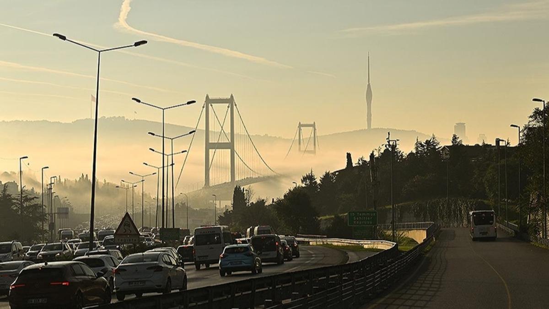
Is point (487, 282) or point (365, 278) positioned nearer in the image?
point (365, 278)

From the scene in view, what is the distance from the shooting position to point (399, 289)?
36281mm

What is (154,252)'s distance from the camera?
118 feet

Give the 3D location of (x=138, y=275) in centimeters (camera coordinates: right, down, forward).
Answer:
(-454, 404, 3331)

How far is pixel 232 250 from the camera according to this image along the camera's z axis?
48344 mm

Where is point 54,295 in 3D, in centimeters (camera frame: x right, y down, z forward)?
(-574, 368, 2611)

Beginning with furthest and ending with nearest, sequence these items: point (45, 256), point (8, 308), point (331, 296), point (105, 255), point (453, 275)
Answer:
point (45, 256), point (453, 275), point (105, 255), point (8, 308), point (331, 296)

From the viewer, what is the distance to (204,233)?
195 ft

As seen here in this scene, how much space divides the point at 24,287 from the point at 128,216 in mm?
19948

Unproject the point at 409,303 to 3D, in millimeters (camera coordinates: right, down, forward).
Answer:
(3964, 4387, 29391)

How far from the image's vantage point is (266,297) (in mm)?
23594

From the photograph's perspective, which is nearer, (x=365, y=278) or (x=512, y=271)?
(x=365, y=278)

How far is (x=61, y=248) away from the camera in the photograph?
2525 inches

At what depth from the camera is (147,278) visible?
33156 mm

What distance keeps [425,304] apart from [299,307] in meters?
8.04

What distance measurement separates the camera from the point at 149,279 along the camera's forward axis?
33.2m

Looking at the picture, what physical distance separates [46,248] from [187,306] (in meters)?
48.4

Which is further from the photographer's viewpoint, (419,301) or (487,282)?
(487,282)

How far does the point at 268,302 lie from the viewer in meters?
22.7

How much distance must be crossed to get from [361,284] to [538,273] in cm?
1743

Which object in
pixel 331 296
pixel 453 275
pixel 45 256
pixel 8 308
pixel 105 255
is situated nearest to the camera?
pixel 331 296

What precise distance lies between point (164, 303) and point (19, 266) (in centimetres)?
2333

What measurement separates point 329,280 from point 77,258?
35.3 feet
